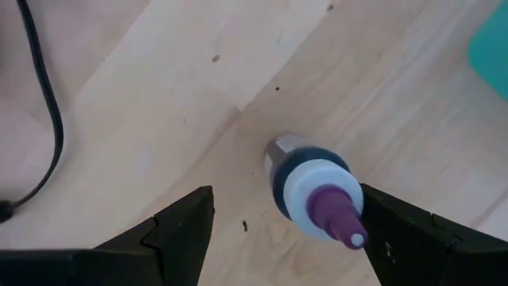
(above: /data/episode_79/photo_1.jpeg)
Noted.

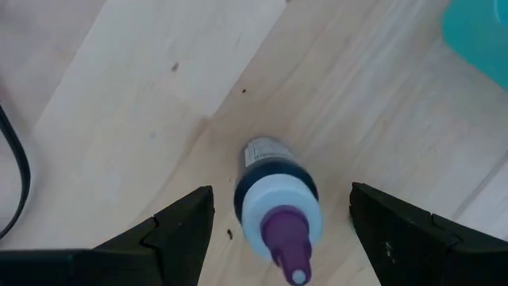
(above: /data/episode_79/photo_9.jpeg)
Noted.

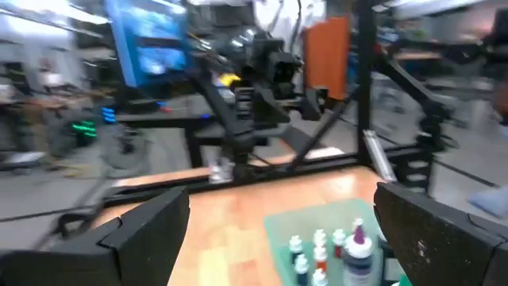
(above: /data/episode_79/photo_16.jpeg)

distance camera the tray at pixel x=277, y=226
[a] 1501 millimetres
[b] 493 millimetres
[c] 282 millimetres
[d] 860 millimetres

b

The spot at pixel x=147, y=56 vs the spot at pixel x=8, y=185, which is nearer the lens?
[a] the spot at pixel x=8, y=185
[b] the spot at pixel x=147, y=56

b

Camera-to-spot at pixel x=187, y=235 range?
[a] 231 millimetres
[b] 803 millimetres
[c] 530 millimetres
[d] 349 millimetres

c

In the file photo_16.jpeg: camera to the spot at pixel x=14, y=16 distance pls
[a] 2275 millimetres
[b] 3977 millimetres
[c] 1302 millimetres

b

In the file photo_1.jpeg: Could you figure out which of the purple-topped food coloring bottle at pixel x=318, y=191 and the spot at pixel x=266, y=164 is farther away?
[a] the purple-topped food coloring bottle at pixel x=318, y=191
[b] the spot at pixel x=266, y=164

b

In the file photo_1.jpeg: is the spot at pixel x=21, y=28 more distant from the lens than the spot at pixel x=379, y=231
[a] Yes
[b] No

a

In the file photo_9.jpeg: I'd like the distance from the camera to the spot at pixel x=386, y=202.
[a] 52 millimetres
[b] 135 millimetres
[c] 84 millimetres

c

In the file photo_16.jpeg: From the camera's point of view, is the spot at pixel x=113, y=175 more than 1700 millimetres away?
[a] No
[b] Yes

b

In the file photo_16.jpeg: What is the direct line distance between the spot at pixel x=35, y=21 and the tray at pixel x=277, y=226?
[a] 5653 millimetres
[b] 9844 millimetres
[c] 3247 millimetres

a

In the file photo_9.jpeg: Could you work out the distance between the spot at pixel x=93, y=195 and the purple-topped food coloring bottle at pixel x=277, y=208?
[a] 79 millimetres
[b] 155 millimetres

b

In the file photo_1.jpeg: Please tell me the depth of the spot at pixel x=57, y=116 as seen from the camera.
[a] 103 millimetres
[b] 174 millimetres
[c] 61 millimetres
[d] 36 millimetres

b

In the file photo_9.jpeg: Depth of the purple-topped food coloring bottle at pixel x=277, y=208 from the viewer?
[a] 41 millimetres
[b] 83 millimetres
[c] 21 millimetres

b

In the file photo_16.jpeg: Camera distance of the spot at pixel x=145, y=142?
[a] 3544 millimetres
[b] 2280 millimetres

a

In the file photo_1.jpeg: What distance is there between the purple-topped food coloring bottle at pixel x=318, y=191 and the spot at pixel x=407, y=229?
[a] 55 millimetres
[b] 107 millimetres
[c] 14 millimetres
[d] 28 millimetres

d

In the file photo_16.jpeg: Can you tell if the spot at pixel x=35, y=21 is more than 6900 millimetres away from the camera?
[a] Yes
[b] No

b

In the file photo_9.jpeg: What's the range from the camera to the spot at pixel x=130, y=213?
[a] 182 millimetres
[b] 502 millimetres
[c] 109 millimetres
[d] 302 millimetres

a

